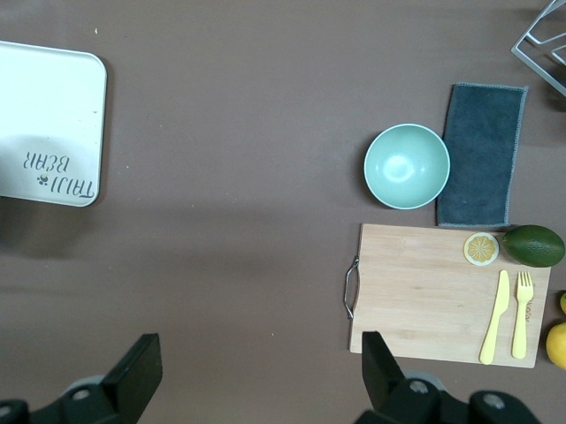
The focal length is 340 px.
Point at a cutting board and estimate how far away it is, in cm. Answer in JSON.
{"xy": [423, 296], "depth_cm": 59.8}
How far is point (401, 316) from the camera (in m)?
0.604
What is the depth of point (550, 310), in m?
0.601
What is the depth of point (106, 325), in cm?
64.5
